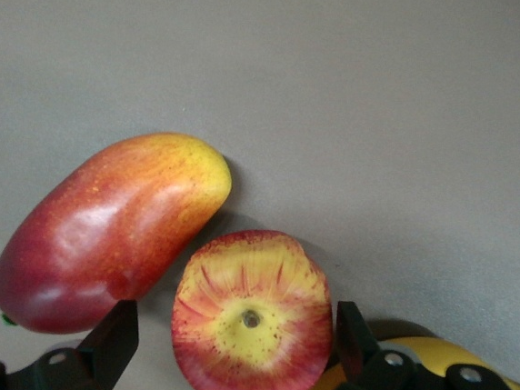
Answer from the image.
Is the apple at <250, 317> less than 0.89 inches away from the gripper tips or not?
no

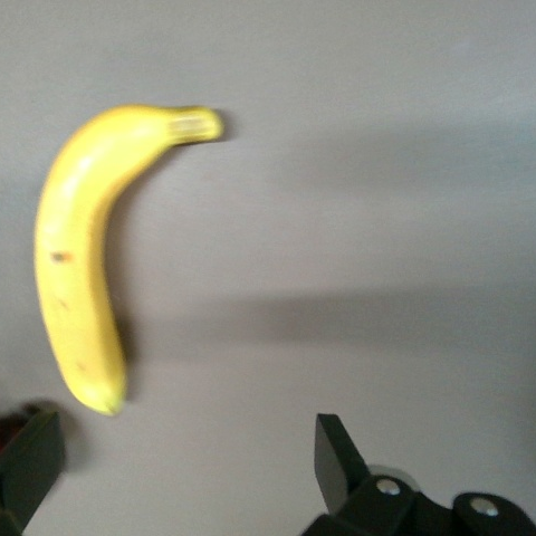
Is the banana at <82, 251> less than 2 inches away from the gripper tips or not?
no

